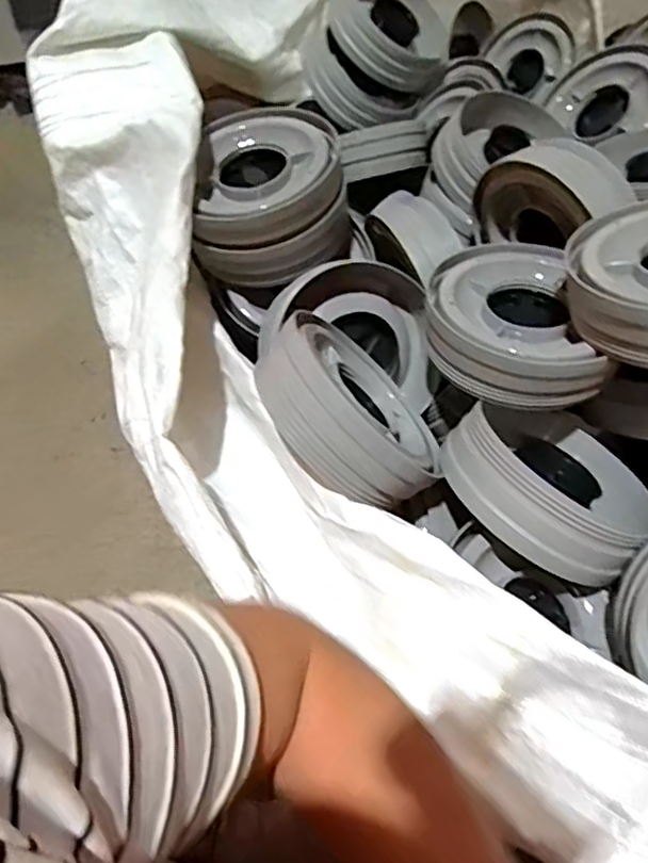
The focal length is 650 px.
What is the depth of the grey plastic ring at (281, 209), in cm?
62.0
